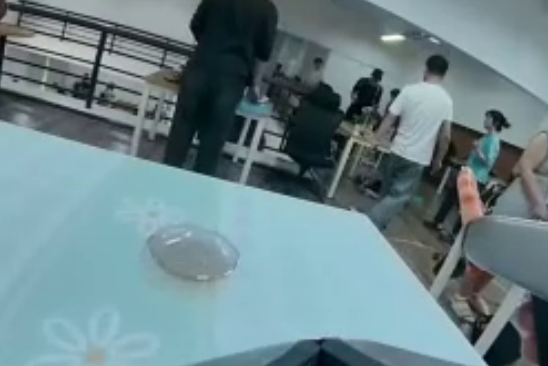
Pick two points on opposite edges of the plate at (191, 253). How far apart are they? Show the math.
Physical span ≈ 15.0 cm
Edge pixels: (149, 251), (236, 251)
Apparent span = 236 - 149 = 87 px
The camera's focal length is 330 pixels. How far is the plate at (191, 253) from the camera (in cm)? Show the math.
Distance = focal length * physical span / apparent span = 330 * 15.0 / 87 = 56.9 cm
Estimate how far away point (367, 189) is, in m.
4.225
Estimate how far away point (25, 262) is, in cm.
38.8
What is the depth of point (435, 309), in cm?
69.1
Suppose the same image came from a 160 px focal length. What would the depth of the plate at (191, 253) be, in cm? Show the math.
Distance = focal length * physical span / apparent span = 160 * 15.0 / 87 = 27.6 cm
